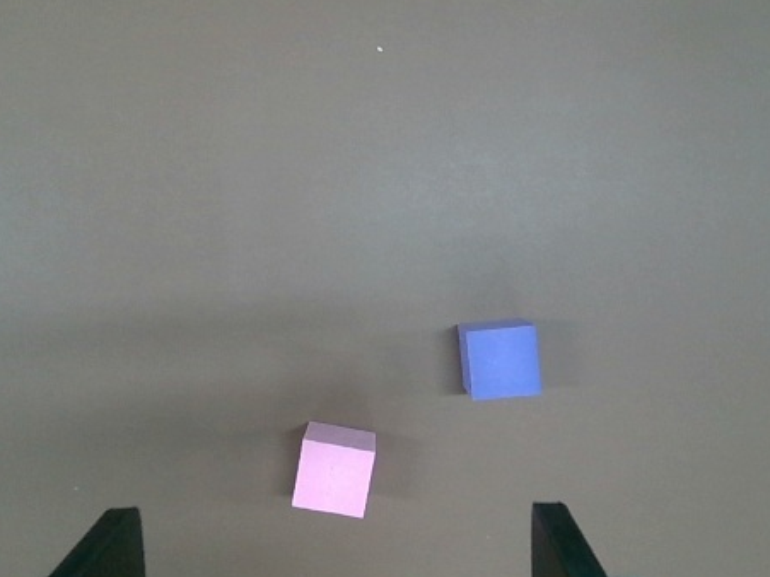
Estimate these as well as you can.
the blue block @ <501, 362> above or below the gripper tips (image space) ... Above.
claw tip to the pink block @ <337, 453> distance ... 41.5 centimetres.
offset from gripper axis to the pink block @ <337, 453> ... Left by 2.4 centimetres, down by 13.9 centimetres.
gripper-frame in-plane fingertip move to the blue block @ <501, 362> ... Right by 11.5 centimetres, down by 5.9 centimetres.
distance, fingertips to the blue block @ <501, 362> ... 41.1 centimetres.
